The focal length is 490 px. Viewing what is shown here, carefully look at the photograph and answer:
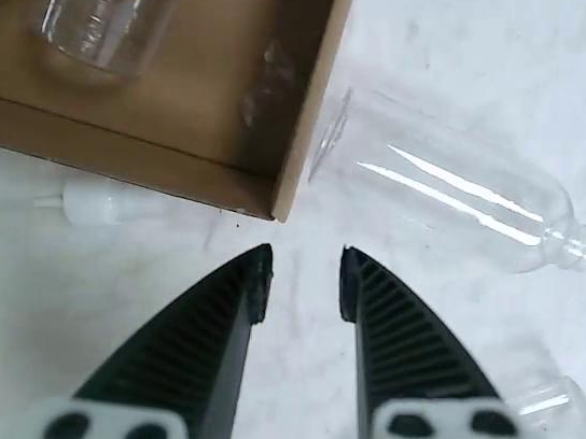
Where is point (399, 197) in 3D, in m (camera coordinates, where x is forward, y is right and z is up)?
(0.207, 0.045, 0.009)

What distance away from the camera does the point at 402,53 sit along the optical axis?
0.189m

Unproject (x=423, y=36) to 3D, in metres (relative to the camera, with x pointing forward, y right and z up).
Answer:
(0.186, 0.050, 0.071)

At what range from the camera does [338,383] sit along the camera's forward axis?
0.787 ft

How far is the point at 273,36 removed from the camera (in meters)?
0.188

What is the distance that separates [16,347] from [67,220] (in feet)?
0.253

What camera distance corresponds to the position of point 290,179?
0.161 meters

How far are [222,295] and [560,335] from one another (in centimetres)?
17.8

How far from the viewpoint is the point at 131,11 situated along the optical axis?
18.5cm

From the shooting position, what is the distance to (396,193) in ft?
0.678

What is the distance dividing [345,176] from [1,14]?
5.95 inches

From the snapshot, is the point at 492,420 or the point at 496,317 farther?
the point at 496,317

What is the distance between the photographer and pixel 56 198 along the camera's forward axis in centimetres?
22.2

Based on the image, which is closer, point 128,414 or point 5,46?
point 128,414

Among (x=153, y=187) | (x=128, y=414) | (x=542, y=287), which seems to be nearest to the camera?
(x=128, y=414)

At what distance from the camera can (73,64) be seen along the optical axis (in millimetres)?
196

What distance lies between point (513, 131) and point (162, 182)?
5.41 inches

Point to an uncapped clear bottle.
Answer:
(462, 203)
